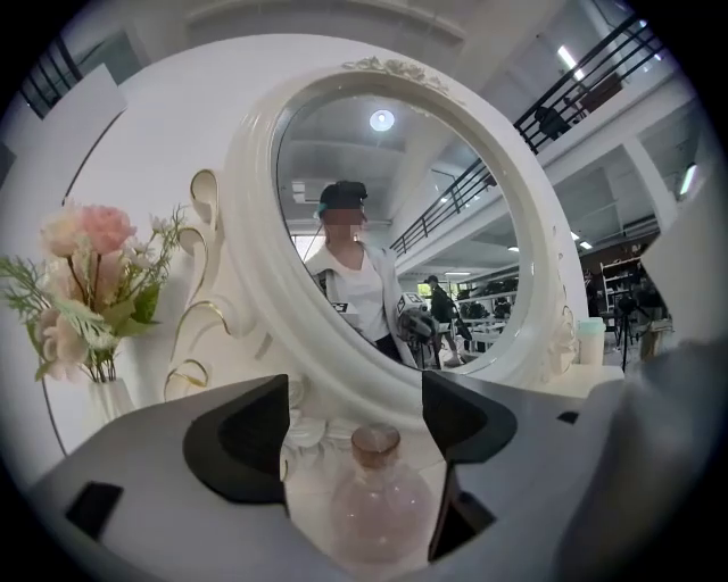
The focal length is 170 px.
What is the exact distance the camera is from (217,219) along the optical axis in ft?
0.372

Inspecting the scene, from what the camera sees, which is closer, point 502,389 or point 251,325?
point 502,389

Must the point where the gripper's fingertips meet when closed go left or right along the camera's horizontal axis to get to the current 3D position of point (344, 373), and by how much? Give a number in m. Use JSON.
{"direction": "left", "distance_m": 0.020}

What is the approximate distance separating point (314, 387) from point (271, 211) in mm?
141

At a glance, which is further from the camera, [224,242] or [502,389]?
[224,242]

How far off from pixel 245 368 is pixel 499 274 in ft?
17.821

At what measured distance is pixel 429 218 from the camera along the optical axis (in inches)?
167.95

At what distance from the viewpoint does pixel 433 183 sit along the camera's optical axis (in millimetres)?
3882

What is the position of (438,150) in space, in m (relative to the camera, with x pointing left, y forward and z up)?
(-1.846, 3.233, 3.380)

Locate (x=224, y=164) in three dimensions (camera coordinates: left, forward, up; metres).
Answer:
(0.131, 0.116, 0.122)

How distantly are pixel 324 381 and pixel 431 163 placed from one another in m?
5.047

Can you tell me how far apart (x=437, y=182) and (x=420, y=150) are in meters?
0.937

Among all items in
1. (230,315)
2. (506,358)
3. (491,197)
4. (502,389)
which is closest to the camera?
(502,389)

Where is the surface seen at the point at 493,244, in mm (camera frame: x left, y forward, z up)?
(-3526, 3871, 1249)

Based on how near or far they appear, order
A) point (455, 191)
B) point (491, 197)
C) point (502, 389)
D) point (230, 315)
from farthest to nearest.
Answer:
point (455, 191) → point (491, 197) → point (230, 315) → point (502, 389)

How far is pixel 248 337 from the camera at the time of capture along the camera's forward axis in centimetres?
11.3

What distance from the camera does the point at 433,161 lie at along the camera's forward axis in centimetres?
349.1

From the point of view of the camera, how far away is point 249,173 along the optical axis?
0.392ft

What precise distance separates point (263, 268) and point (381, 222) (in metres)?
5.323

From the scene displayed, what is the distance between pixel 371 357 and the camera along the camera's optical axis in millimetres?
123

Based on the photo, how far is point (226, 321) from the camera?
0.110 m

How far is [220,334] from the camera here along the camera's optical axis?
10.8cm

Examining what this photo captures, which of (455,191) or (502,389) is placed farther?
(455,191)

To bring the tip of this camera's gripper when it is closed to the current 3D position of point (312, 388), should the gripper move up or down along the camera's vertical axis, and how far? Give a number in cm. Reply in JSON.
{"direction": "down", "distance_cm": 2.0}

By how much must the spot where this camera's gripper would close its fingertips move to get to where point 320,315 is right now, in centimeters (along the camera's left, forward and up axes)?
(3.7, 1.0, 3.6)

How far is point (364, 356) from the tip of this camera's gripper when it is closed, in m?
0.014

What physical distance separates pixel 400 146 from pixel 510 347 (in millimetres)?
4719
